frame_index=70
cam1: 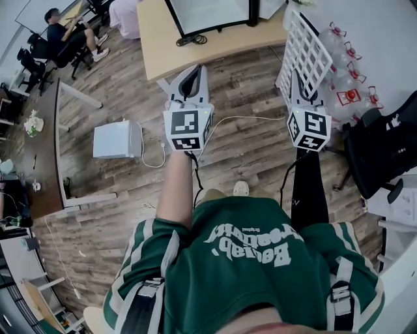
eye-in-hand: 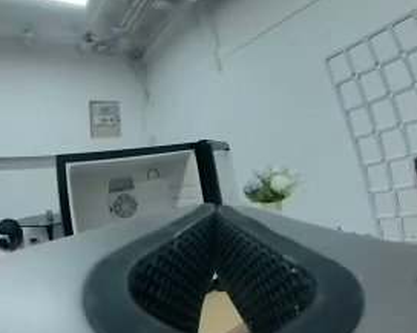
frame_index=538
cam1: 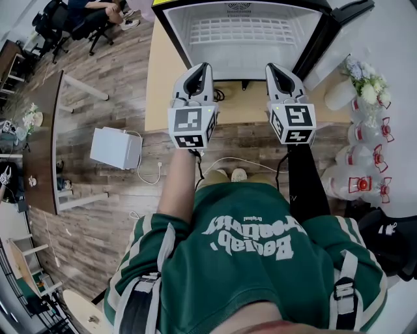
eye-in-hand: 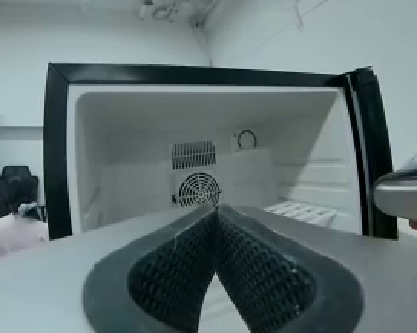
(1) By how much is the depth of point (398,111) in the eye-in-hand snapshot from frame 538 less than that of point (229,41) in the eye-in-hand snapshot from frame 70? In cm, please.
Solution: 91 centimeters
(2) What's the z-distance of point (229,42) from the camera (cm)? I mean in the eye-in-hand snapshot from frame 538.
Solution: 259 centimeters
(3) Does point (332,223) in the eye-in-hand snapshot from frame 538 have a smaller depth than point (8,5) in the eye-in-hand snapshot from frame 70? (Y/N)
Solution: Y
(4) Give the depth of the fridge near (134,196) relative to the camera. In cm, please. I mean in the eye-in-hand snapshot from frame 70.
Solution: 83 centimeters
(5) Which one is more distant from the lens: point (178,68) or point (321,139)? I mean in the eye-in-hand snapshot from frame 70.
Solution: point (178,68)
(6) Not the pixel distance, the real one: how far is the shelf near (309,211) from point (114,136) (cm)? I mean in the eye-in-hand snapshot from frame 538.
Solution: 37 centimeters
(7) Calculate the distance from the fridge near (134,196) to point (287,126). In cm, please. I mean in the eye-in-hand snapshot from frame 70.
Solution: 138 centimeters
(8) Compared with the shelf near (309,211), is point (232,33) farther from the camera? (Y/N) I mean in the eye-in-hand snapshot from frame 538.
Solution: Y
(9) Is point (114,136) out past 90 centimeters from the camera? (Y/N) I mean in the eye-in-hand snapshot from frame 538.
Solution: N
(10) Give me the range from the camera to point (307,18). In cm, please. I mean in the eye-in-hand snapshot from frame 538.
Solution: 155 centimeters
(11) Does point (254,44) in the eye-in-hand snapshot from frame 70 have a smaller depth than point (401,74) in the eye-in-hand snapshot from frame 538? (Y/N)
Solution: N
